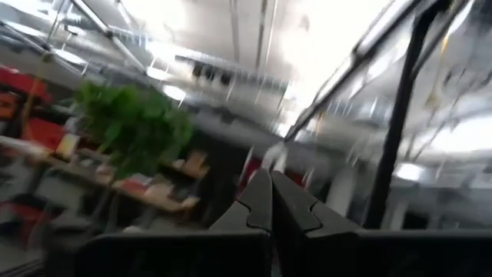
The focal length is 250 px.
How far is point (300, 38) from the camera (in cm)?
307.6
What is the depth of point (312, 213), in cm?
6.6
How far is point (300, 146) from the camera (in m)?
4.938
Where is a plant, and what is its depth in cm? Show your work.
Location: (139, 126)
Edge pixels: (99, 142), (167, 98)
Span in the image = √((167 - 99)² + (142 - 98)²) = 81 px
Real span ≈ 15.7 cm
Depth = focal length · real span / span in the image = 250 · 15.7 / 81 = 48.5 cm
